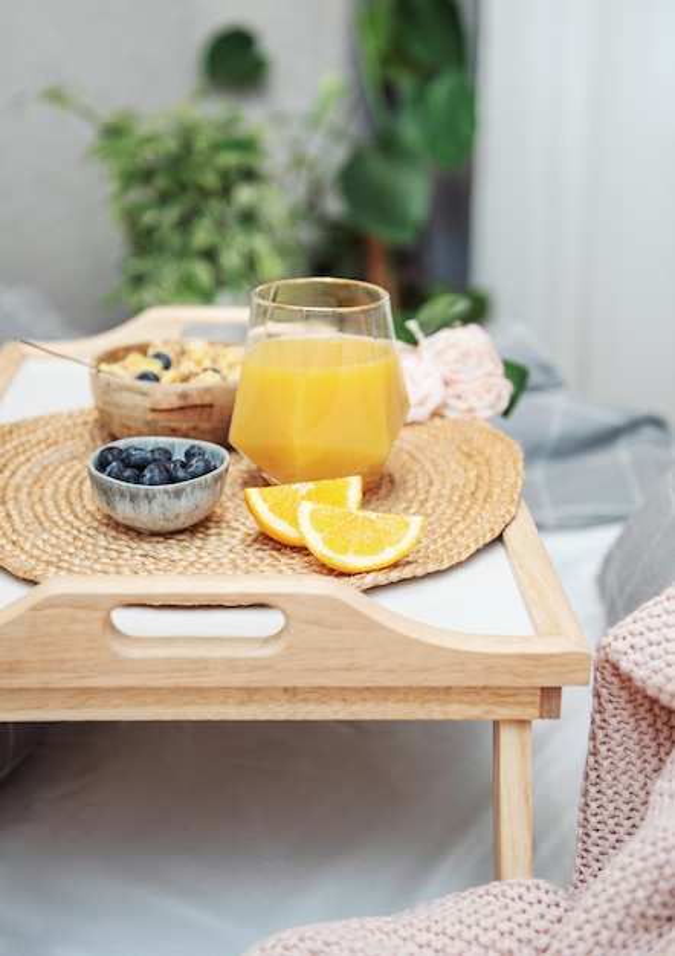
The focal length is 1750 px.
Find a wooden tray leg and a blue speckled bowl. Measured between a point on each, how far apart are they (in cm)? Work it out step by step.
Wooden tray leg: pixel (512, 799), depth: about 84.7 cm
Blue speckled bowl: pixel (161, 497), depth: about 92.2 cm
Difference across the image: about 22.9 cm
Depth difference = 92.2 - 84.7 = 7.5 cm
Total distance = sqrt(difference across the image^2 + depth difference^2) = sqrt(22.9^2 + 7.5^2) = 24.1 cm
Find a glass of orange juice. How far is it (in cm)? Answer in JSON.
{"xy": [319, 381], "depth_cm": 97.1}
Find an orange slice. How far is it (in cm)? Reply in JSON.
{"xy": [356, 536], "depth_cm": 90.1}
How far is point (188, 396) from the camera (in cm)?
104.8
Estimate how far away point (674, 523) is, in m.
1.12
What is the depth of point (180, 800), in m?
1.02
